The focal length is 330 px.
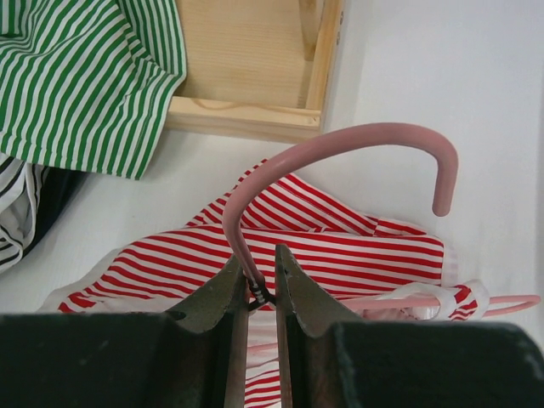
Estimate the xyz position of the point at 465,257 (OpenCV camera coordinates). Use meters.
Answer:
(0.179, 0.047, 0.306)

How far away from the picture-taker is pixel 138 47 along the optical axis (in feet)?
1.207

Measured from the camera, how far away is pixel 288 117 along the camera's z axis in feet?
0.998

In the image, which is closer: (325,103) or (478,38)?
(325,103)

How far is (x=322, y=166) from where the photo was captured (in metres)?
0.344

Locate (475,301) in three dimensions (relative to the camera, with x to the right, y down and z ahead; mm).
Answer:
(162, 75, 262)

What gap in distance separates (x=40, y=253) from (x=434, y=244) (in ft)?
1.363

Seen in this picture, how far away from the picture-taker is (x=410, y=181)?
326 mm

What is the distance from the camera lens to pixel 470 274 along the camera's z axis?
30.2 cm

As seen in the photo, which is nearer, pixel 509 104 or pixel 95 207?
pixel 509 104

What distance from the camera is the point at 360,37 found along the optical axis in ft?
1.188

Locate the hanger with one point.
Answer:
[340, 141]

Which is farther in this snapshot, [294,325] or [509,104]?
[509,104]

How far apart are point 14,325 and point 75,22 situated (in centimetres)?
38.5

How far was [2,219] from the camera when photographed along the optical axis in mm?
339

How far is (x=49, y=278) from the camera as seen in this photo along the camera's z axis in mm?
373

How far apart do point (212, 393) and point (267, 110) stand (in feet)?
0.911

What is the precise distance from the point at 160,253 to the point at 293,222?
4.76 inches
